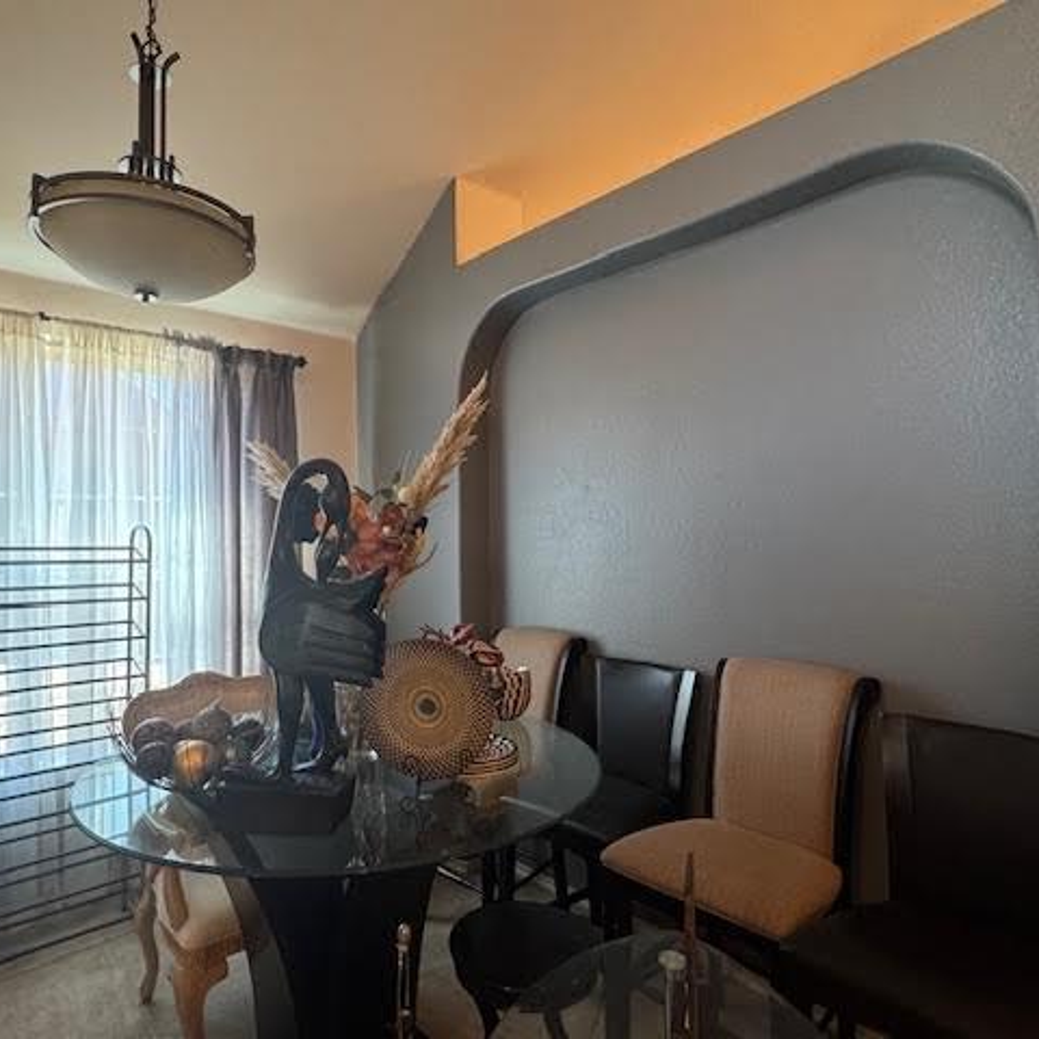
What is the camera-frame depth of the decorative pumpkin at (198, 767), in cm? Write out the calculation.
Opposite edges: (194, 738), (194, 788)
True size parallel to the image plane ≈ 10.5 cm
Size in pixels = 788 - 738 = 50 px
Focal length ≈ 710 px
Distance from the camera = focal length × true size / size in pixels = 710 × 10.5 / 50 = 149.1 cm
